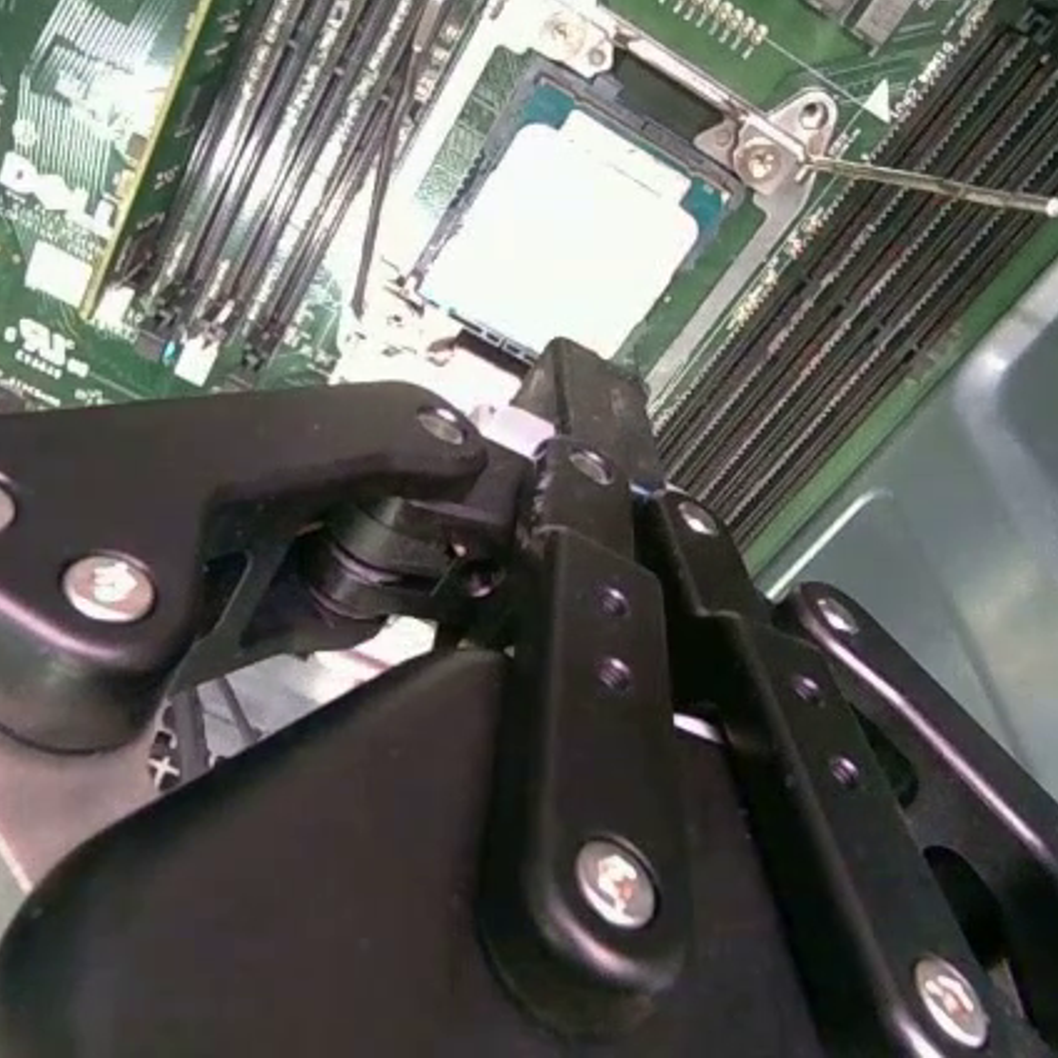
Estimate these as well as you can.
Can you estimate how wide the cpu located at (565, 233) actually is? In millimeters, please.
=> 44mm
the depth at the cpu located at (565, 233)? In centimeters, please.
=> 20.7cm
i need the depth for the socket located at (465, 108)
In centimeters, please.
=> 20.1cm
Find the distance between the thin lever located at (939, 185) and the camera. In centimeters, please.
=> 19.8cm
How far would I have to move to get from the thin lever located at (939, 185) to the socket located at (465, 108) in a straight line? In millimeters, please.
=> 97mm
